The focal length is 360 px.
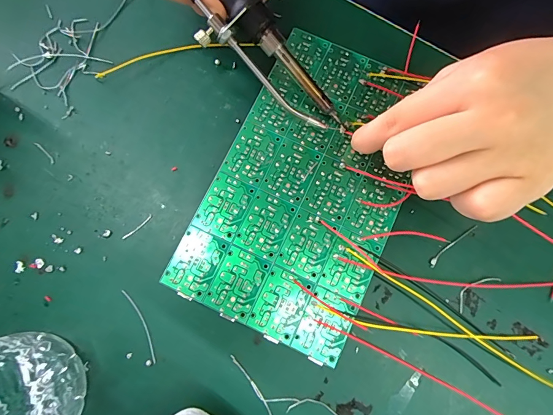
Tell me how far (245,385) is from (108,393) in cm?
7.3

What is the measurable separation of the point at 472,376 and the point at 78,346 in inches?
8.56

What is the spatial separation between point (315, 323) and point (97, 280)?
0.414 feet

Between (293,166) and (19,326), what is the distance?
0.581 ft

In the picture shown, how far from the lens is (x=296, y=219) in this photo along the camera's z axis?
0.661ft

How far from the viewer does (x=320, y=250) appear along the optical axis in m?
0.197

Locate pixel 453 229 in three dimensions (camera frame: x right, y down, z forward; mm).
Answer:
(106, 13, 216)

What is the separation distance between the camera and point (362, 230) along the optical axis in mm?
200

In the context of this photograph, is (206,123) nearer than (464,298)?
No

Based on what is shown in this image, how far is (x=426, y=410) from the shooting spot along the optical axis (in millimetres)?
192

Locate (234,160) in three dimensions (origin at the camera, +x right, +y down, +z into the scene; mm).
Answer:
(-24, -27, 209)

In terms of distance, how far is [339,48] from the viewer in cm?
22.5

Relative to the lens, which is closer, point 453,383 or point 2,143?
point 453,383

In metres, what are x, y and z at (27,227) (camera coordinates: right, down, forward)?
(-0.148, 0.012, 0.213)

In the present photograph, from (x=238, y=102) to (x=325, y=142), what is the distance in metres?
0.065

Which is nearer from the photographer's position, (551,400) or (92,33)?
(551,400)

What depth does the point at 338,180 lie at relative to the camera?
0.207 meters

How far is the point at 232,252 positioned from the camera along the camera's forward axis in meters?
0.197

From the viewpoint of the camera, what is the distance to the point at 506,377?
19.4cm

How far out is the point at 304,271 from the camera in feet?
0.640

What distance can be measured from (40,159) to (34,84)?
0.172 ft
